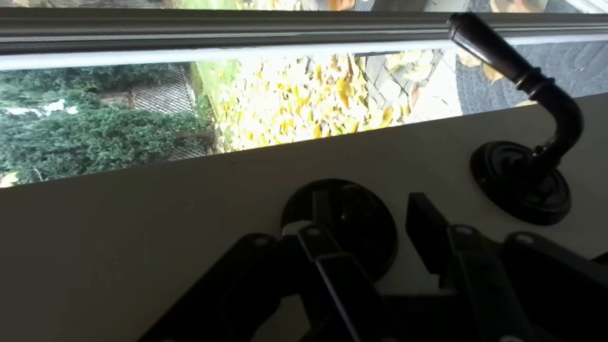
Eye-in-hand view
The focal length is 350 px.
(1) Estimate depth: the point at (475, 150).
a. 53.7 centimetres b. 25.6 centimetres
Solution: b. 25.6 centimetres
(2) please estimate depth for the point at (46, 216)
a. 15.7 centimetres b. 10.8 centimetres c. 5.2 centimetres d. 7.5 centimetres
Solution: a. 15.7 centimetres
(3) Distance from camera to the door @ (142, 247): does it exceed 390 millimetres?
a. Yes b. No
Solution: b. No
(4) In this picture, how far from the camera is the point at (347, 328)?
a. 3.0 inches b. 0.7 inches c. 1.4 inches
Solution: a. 3.0 inches
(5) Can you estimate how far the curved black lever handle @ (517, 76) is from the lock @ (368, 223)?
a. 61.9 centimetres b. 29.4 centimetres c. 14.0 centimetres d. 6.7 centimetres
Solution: c. 14.0 centimetres
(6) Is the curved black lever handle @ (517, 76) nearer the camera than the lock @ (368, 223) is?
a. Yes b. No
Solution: b. No
